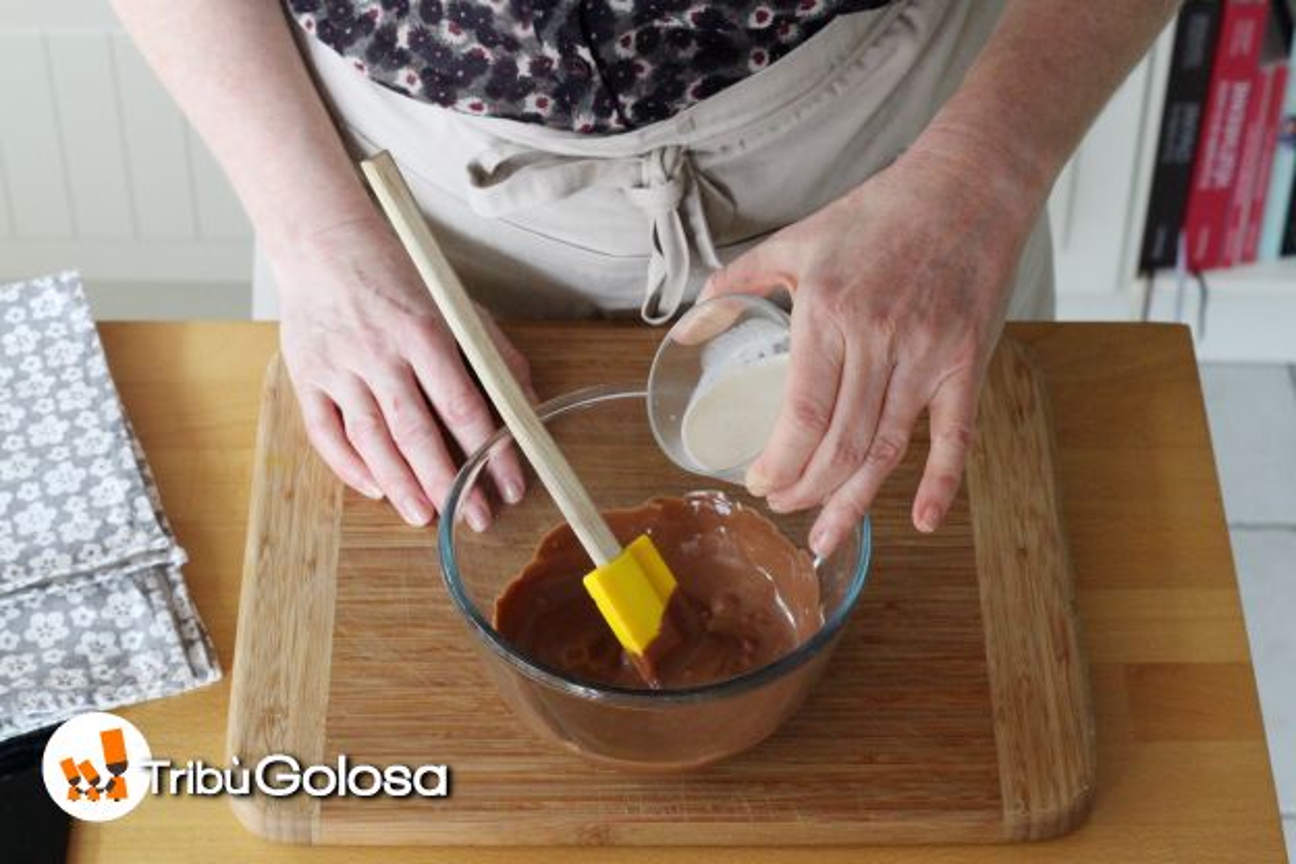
[request] I need the width of the glass mixing bowl. In cm, please. Number only.
[reply] 17.1
[request] Determine the length of the melted chocolate. In cm, please. Number only.
[reply] 14.1
[request] whats closer to the camera the apron tie or the glass mixing bowl
[reply] glass mixing bowl
[request] In this image, which is closer: the red book at <1247, 169> or the yellow silicone spatula?
[reply] yellow silicone spatula
